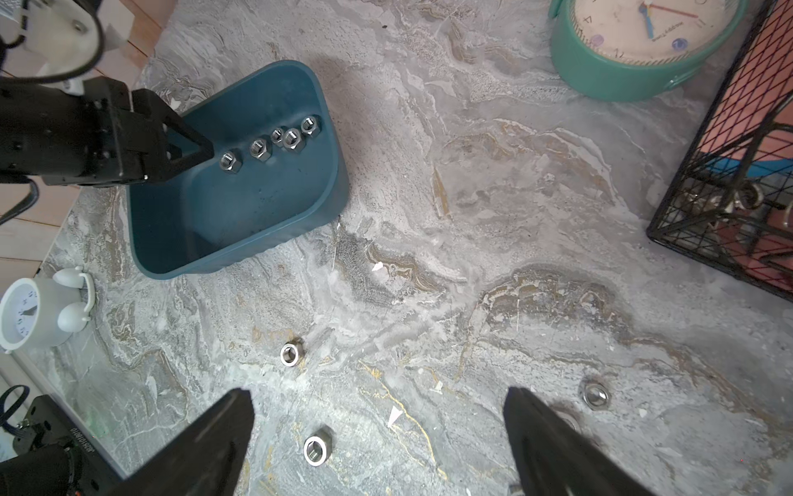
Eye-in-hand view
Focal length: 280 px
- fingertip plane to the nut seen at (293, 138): 292 mm
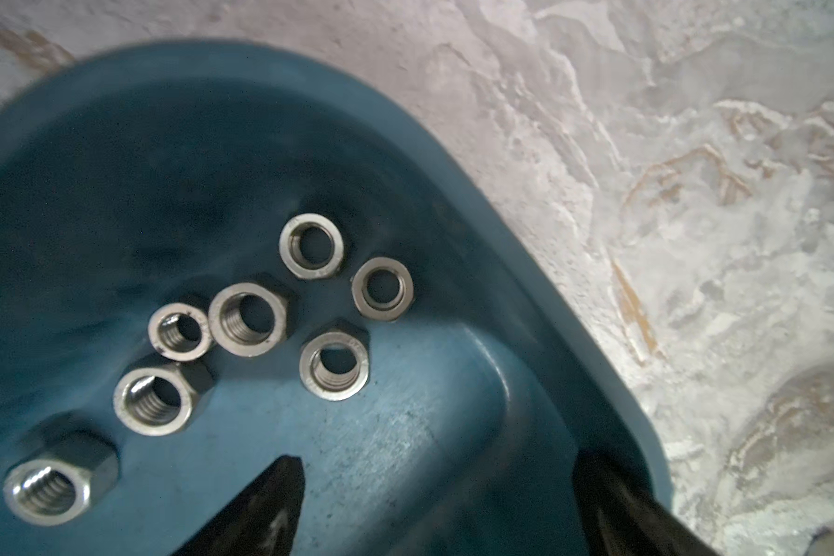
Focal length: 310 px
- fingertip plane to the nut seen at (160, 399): 23 mm
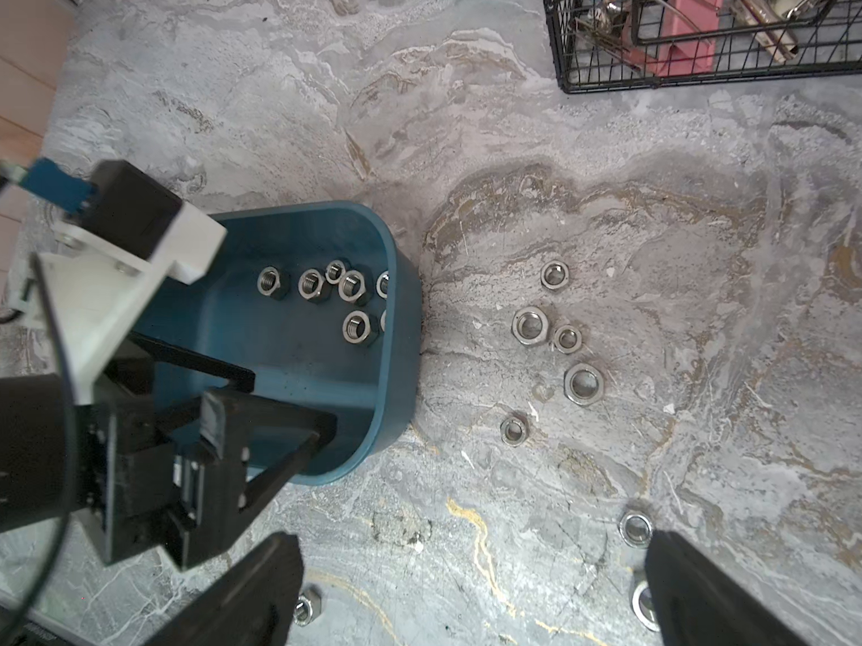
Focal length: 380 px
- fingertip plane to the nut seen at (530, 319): 176 mm
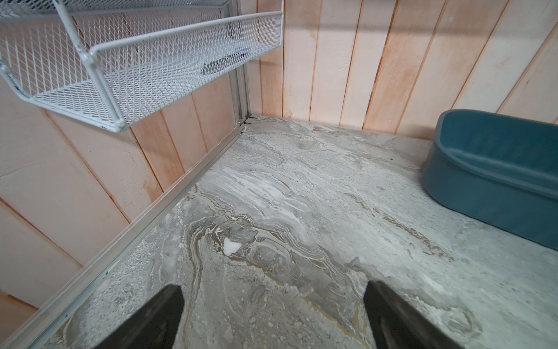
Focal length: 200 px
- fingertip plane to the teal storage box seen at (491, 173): 117 mm
